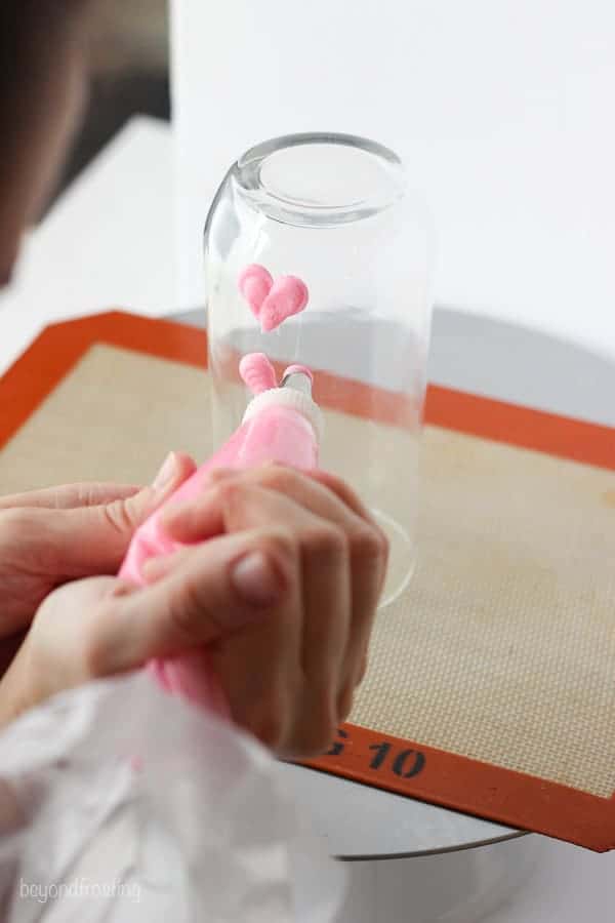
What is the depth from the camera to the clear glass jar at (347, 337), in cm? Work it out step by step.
Opposite edges: (382, 144), (382, 606)
Actual size parallel to the image plane ≈ 15.3 cm
Apparent size = 606 - 144 = 462 px
Focal length ≈ 2570 px
Depth = focal length * actual size / apparent size = 2570 * 15.3 / 462 = 85.1 cm
